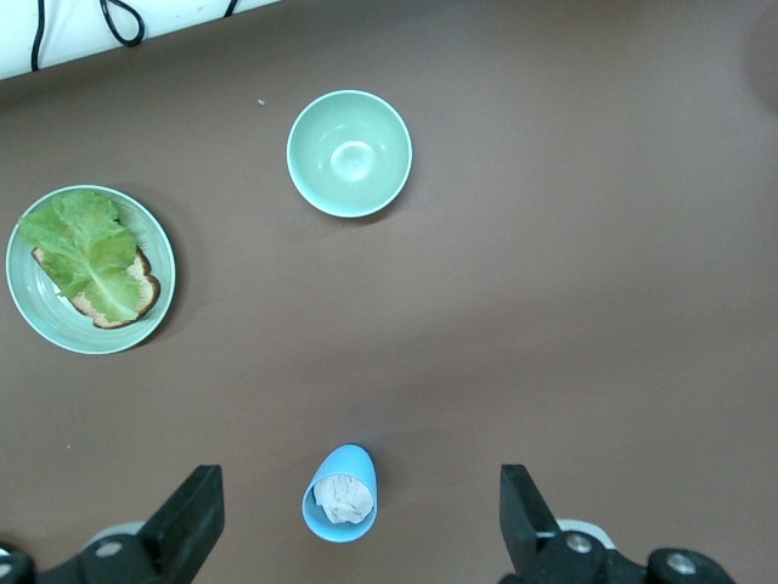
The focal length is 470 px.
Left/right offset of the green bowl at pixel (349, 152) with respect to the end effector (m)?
0.041 metres left
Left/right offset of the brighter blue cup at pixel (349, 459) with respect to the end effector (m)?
0.040 metres left
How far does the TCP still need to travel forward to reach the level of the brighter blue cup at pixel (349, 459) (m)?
0.363 metres
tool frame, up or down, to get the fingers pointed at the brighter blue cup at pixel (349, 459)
down
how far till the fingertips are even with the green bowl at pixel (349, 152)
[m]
0.399 metres
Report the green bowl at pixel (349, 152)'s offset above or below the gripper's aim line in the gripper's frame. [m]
0.195 metres up
